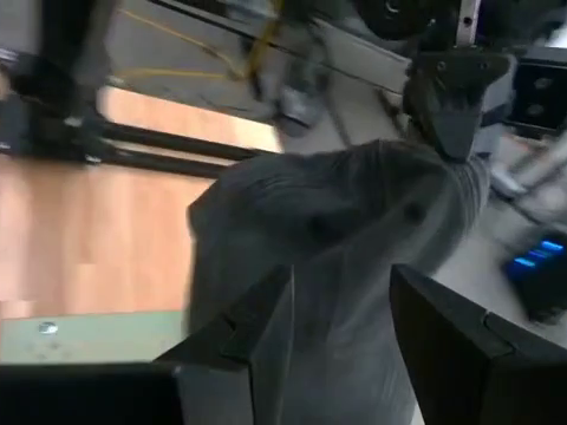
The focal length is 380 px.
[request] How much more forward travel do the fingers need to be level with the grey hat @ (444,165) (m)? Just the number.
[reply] 0.096
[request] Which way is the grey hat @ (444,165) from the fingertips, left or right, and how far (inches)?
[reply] right: 2.3
